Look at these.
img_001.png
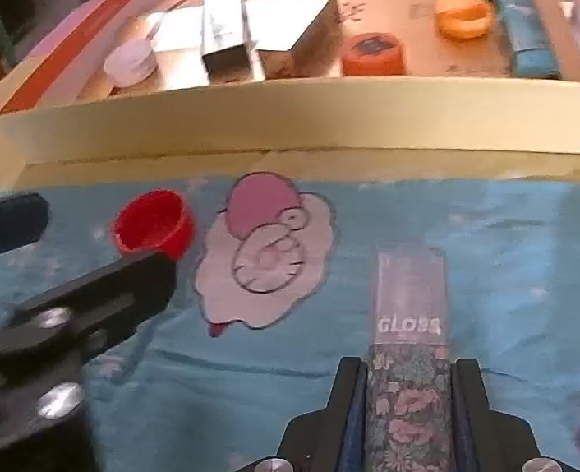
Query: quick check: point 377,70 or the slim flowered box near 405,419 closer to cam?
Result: The slim flowered box near 405,419.
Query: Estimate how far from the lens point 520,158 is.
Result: 17.5 cm.
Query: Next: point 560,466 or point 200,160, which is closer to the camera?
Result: Point 560,466.
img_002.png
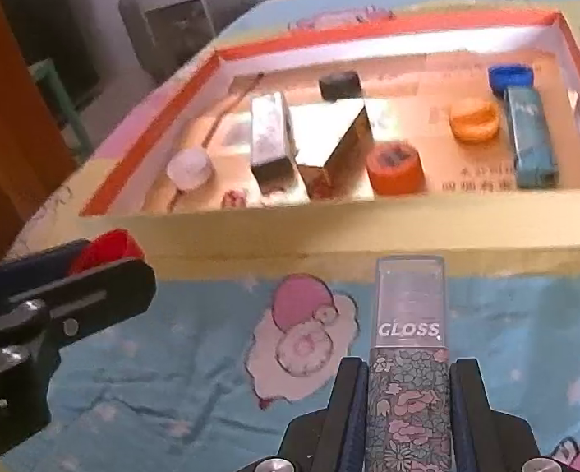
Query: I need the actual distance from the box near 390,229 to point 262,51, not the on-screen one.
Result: 26.7 cm.
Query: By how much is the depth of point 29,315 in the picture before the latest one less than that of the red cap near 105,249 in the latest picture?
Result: 7.1 cm.
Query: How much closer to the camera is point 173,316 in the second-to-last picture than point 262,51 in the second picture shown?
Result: 26.4 cm.
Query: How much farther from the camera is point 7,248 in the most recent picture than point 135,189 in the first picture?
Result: 16.1 cm.
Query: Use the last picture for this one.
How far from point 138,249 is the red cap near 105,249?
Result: 1.4 cm.
